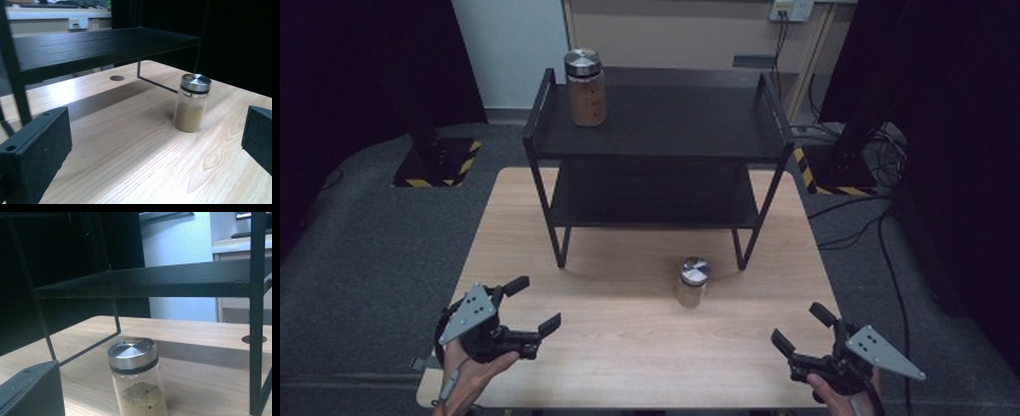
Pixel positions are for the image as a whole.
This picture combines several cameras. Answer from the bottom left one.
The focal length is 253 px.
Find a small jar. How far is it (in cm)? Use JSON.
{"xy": [139, 387], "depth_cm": 36.2}
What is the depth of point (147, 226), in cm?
182.6
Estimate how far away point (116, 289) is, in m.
0.449
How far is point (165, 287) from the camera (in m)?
0.390
